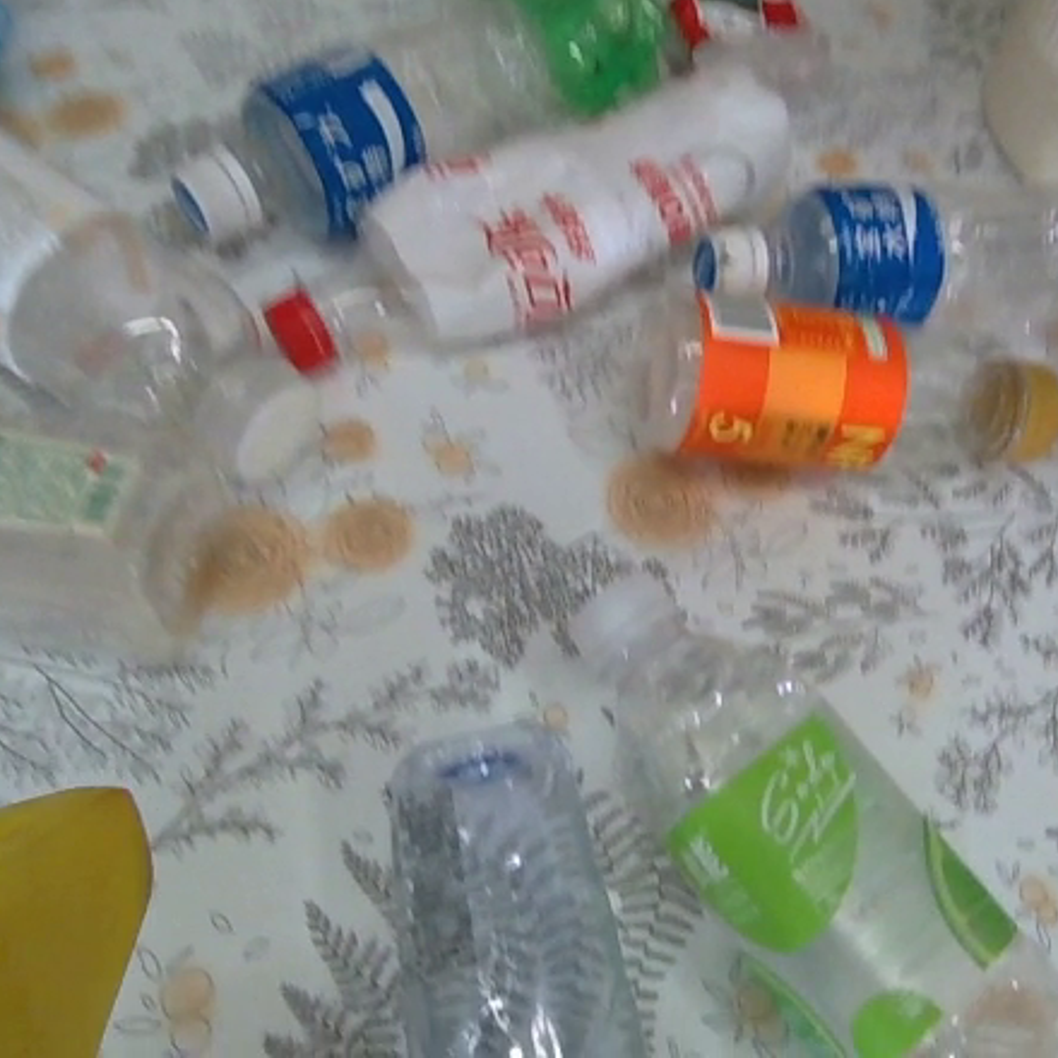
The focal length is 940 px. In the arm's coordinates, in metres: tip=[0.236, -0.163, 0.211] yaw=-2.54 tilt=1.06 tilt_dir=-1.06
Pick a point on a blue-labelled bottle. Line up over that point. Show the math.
Blue-labelled bottle: pixel (977, 258)
Going straight down, the gripper lands at: (495, 1010)
Offset right in the image ≈ 0.200 m
Offset up in the image ≈ 0.297 m
Image right, in the arm's axes = (cos(yaw), sin(yaw)) = (cos(-2.54), sin(-2.54)) = (-0.824, -0.566)
Image up, in the arm's axes = (-sin(yaw), cos(yaw)) = (0.566, -0.824)
Move = offset right · image right + offset up · image up = 0.200 · (-0.824, -0.566) + 0.297 · (0.566, -0.824) = (0.003, -0.358) m
Goal = tip + move = (0.236, -0.163) + (0.003, -0.358) = (0.239, -0.521) m
Length of the move = √(0.003² + (-0.358)²) = 0.358 m
Lined up before moving (within 0.02 m)? 0.358 ≥ 0.02, so no
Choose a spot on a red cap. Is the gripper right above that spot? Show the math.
Red cap: pixel (292, 318)
Going straight down, the gripper lands at: (495, 1010)
Offset right in the image ≈ -0.086 m
Offset up in the image ≈ 0.213 m
Image right, in the arm's axes = (cos(yaw), sin(yaw)) = (cos(-2.54), sin(-2.54)) = (-0.824, -0.566)
Image up, in the arm's axes = (-sin(yaw), cos(yaw)) = (0.566, -0.824)
Move = offset right · image right + offset up · image up = -0.086 · (-0.824, -0.566) + 0.213 · (0.566, -0.824) = (0.191, -0.127) m
Goal = tip + move = (0.236, -0.163) + (0.191, -0.127) = (0.427, -0.290) m
Length of the move = √(0.191² + (-0.127)²) = 0.229 m
Lined up (within 0.02 m)? 0.229 ≥ 0.02, so no
